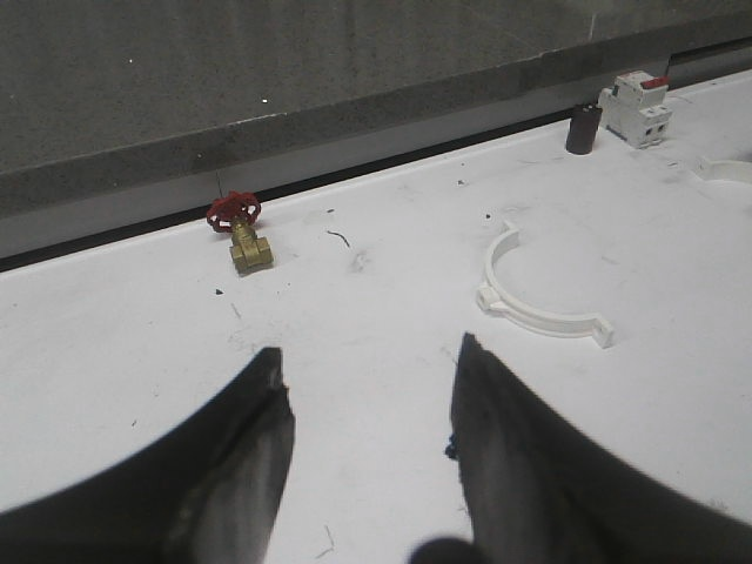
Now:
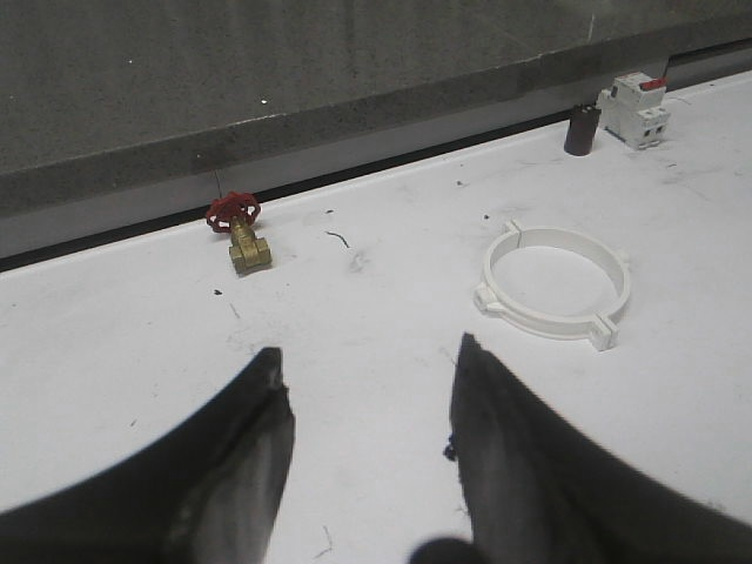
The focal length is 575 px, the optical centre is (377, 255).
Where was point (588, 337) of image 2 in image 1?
[591, 335]
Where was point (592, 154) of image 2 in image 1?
[594, 153]
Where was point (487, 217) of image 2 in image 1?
[488, 217]
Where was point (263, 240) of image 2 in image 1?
[264, 239]
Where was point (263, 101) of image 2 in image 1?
[264, 100]
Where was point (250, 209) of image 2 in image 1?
[251, 209]
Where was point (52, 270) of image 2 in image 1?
[52, 270]
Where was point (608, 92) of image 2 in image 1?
[609, 90]
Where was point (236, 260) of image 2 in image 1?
[237, 259]
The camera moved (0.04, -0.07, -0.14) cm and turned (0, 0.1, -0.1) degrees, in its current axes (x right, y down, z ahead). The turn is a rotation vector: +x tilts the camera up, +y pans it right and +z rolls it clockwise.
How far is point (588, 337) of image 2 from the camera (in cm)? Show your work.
Match in image 1: (591, 335)
Lens distortion: small
Without the rotation = (591, 335) rotated by (0, -0.1, 0.1) degrees = (590, 335)
Shift in x = 590 - 588 = 2 px, too small to triangulate
Depth ~ 45.4 cm
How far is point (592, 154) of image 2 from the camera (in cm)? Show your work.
Match in image 1: (594, 153)
Lens distortion: small
Without the rotation = (594, 153) rotated by (0, -0.1, 0.1) degrees = (593, 153)
Shift in x = 593 - 592 = 1 px, too small to triangulate
Depth ~ 66.0 cm
